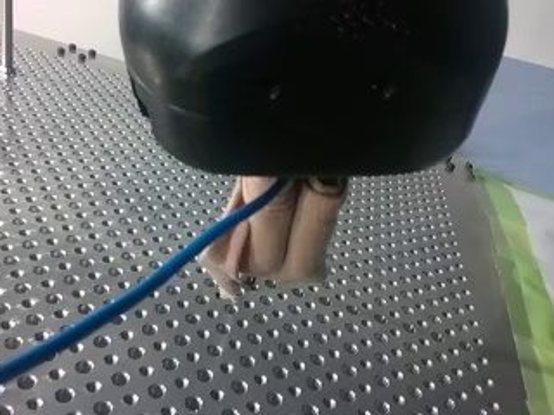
- Depth check: is the surface at (423, 331) in front of the surface at (14, 161) from the camera's point of view? True or false?
= true
- Depth check: is the surface at (452, 339) in front of the surface at (123, 355) from the camera's point of view? True or false?
= false
- Depth check: is the surface at (296, 319) in front of the surface at (40, 322) from the camera's point of view? True or false?
= false
- What distance separates the surface at (380, 194) from the camera in m? Just the number.
= 0.559
- How far from the surface at (423, 331) is the surface at (40, 322) in m? Just the number.
= 0.249
